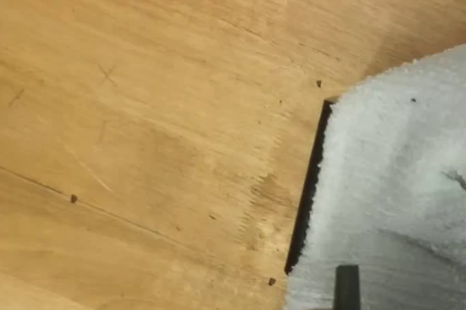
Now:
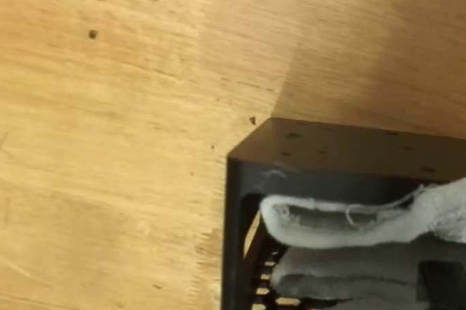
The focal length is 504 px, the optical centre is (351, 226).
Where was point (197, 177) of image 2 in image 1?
[263, 126]
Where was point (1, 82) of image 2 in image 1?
[119, 22]
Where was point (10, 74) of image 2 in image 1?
[128, 16]
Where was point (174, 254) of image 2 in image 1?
[232, 191]
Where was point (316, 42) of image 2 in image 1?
[384, 23]
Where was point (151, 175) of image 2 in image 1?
[225, 118]
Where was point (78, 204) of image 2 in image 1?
[160, 134]
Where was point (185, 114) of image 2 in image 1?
[262, 70]
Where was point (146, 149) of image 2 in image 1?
[225, 95]
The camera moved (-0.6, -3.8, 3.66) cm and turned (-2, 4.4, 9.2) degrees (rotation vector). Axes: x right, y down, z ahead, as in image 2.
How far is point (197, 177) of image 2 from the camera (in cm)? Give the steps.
In image 1: (263, 126)
Lens distortion: small
Corrected for the turn = (263, 126) rotated by (2, -4.4, -9.2) degrees = (205, 125)
Parallax in y = 125 - 177 = -52 px
Pixels from centre = 125 - 226 = -101 px
Depth = (focal length * move down - pixels from centre * move ahead) / parallax = (504 * (-3.8) - (-101) * 3.66) / (-52) = (-1915.2 - (-369.66)) / (-52) = -1545.54 / (-52) = 29.7 cm
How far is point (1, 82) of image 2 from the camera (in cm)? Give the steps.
In image 1: (119, 22)
Lens distortion: small
Corrected for the turn = (119, 22) rotated by (2, -4.4, -9.2) degrees = (33, 38)
Parallax in y = 38 - 82 = -44 px
Pixels from centre = 38 - 226 = -188 px
Depth = (focal length * move down - pixels from centre * move ahead) / parallax = (504 * (-3.8) - (-188) * 3.66) / (-44) = (-1915.2 - (-688.08)) / (-44) = -1227.12 / (-44) = 27.9 cm
